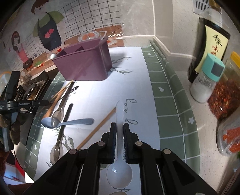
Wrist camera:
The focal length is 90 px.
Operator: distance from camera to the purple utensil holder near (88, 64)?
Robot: About 21.9 centimetres.
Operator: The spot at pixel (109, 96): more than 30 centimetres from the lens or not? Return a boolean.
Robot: False
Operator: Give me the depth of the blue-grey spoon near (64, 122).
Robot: About 19.6 centimetres.
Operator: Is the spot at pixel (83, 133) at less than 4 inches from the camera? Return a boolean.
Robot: False
